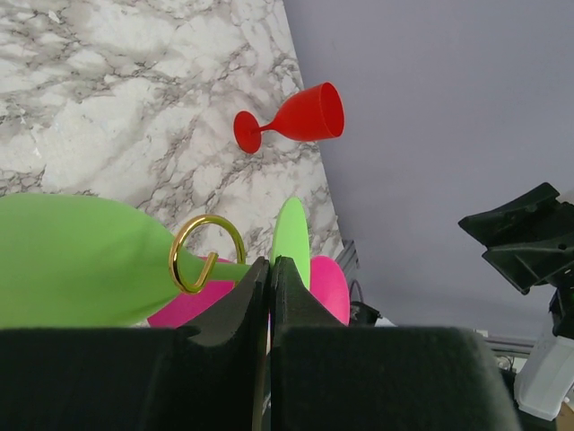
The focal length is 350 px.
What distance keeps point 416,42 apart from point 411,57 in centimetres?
2.7

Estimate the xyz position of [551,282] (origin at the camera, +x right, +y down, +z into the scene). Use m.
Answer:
(0.335, 0.080, 0.446)

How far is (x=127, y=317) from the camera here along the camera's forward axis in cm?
17.1

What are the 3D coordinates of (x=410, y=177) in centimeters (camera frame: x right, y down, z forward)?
(27.8, -9.9, 81.4)

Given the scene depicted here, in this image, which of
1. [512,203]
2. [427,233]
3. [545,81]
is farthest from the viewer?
[427,233]

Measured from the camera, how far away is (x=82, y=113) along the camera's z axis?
1.245ft

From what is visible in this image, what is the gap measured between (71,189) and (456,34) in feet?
2.281

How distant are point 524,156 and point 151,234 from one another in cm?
74.8

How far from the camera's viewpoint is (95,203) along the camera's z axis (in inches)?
7.30

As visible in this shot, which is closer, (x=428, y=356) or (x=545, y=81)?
(x=428, y=356)

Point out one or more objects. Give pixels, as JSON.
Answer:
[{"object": "gold hook", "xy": [206, 253]}]

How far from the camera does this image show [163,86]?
1.548ft

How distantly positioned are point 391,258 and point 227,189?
541 mm

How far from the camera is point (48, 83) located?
0.352 meters

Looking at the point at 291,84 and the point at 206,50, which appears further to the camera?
the point at 291,84

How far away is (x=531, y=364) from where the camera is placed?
54.8 cm

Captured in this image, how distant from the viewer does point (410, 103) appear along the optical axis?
74.6 cm

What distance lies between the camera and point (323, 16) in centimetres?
75.2
